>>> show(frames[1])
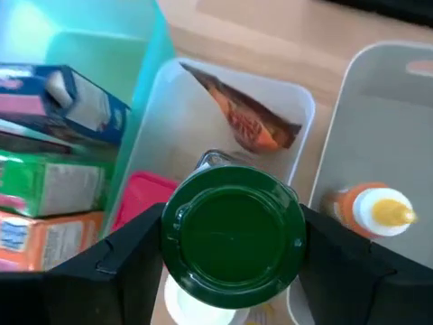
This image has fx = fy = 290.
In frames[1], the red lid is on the left.
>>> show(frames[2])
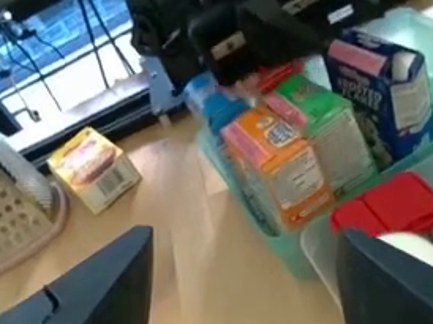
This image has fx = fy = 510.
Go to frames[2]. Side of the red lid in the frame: right.
